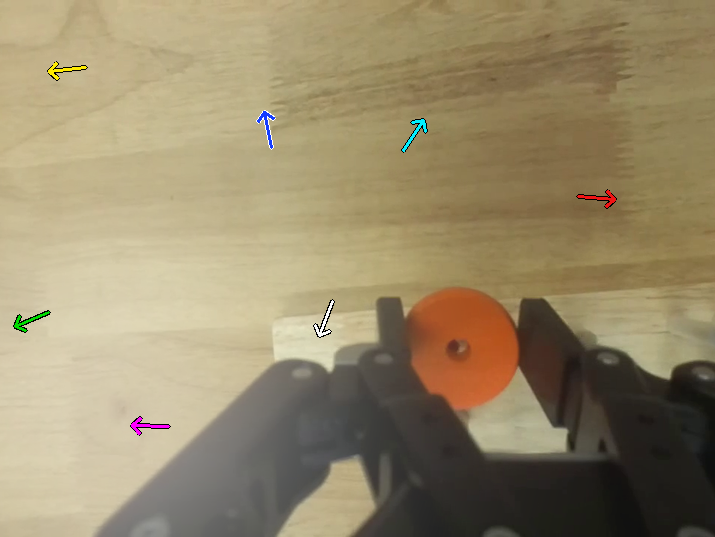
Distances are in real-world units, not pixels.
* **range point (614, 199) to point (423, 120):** 8 cm.
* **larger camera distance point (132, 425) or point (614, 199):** Point (132, 425).
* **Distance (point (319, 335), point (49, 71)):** 17 cm.
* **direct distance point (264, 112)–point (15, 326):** 15 cm.
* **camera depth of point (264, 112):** 22 cm.
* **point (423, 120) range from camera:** 21 cm.
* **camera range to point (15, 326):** 25 cm.
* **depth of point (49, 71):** 24 cm.
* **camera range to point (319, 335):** 22 cm.
